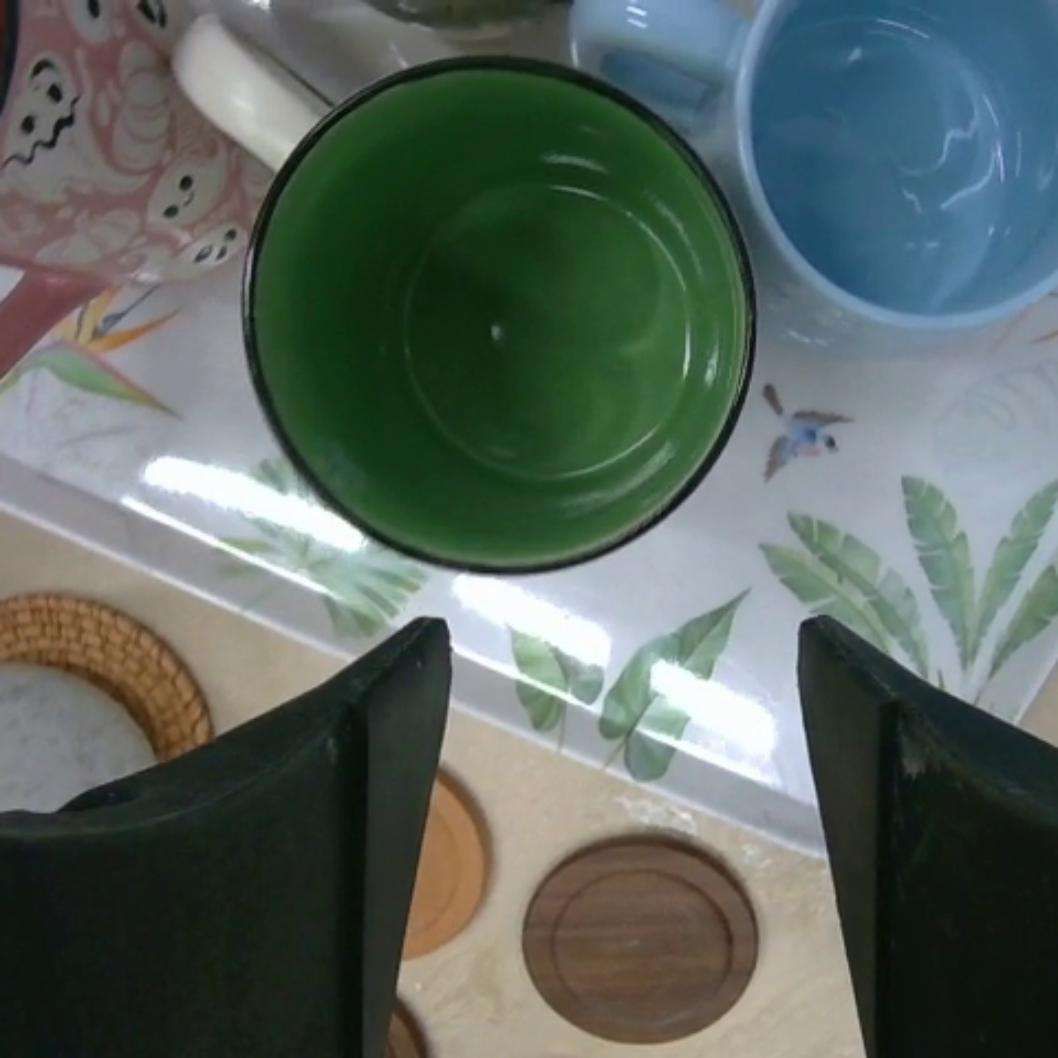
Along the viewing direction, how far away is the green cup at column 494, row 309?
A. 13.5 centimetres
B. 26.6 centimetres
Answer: B
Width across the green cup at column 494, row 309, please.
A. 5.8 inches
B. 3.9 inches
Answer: B
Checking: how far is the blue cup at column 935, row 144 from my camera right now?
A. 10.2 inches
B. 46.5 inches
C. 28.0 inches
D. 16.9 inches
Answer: A
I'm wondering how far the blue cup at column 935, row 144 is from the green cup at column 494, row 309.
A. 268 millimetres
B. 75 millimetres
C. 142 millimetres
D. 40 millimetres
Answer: C
